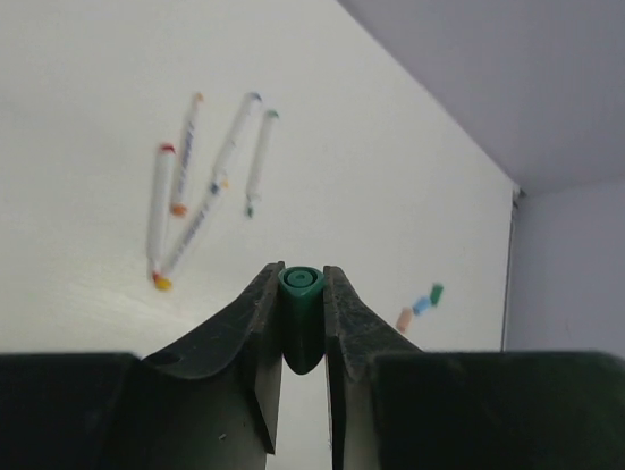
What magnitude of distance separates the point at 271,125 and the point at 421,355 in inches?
16.93

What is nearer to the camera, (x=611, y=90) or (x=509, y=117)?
(x=611, y=90)

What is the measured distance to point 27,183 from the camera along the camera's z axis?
0.302 metres

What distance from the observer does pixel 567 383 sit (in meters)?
0.032

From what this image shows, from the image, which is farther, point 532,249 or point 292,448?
point 532,249

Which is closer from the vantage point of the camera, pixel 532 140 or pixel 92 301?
pixel 92 301

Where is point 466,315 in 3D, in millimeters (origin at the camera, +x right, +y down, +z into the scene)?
(231, 119, 660)

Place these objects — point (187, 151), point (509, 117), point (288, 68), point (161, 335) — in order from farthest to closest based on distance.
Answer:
point (509, 117)
point (288, 68)
point (187, 151)
point (161, 335)

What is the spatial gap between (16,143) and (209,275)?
17.1cm

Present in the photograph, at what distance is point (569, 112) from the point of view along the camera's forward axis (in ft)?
2.079

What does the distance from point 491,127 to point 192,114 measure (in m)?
0.511

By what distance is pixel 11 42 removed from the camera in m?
0.304

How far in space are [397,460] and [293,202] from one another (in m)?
0.431

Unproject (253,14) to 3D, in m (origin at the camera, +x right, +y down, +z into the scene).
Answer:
(-0.060, -0.225, 0.448)

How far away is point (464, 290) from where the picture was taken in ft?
2.181

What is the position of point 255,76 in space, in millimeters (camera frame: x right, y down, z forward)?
(-57, -158, 442)

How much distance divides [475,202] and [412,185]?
0.571ft

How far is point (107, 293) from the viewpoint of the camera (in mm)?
330

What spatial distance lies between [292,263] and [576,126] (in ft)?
1.663

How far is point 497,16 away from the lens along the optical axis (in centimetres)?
51.6

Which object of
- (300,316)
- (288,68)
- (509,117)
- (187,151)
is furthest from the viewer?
(509,117)

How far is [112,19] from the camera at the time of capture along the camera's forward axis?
35.2 cm

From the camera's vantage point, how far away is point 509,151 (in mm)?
752
